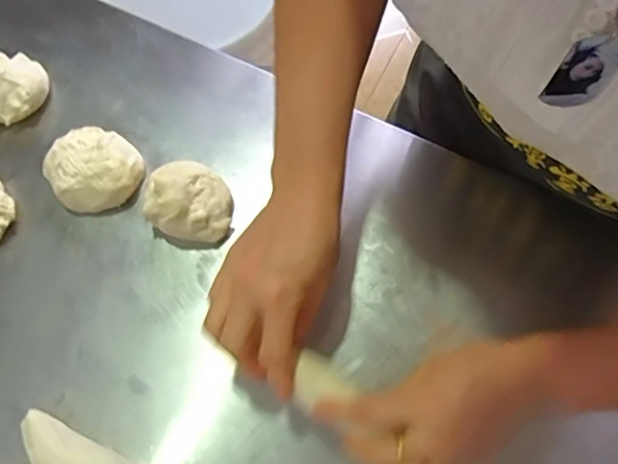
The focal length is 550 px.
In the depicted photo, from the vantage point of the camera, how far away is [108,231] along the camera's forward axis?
51.1 cm

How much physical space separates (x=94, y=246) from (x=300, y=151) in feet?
0.760

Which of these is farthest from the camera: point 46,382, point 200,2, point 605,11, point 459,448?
point 200,2

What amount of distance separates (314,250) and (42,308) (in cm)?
26.7

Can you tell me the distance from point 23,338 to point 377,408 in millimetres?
308

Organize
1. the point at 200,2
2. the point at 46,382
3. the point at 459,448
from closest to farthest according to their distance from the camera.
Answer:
the point at 459,448, the point at 46,382, the point at 200,2

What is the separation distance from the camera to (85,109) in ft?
1.800

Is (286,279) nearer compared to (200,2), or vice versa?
(286,279)

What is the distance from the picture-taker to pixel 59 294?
0.493 meters

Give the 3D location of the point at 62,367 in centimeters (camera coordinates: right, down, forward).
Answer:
(-20.7, 11.4, 47.5)

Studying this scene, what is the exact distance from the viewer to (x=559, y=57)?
0.850 ft

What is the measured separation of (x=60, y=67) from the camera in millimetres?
563

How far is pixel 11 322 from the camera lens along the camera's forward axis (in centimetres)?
48.4

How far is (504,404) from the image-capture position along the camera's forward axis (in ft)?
1.182

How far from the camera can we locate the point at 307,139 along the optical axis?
0.388m

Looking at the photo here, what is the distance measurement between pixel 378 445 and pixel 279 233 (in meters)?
0.157

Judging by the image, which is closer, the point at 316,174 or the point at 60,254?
the point at 316,174

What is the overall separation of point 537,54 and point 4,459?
1.583ft

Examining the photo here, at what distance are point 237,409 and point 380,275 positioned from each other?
16.5 centimetres

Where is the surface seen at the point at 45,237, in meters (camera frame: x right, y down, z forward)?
(-0.239, 0.005, 0.511)

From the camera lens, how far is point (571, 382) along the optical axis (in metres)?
0.347

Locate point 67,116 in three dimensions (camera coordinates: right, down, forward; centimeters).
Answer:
(-23.4, -11.2, 54.7)

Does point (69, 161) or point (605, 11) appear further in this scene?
point (69, 161)
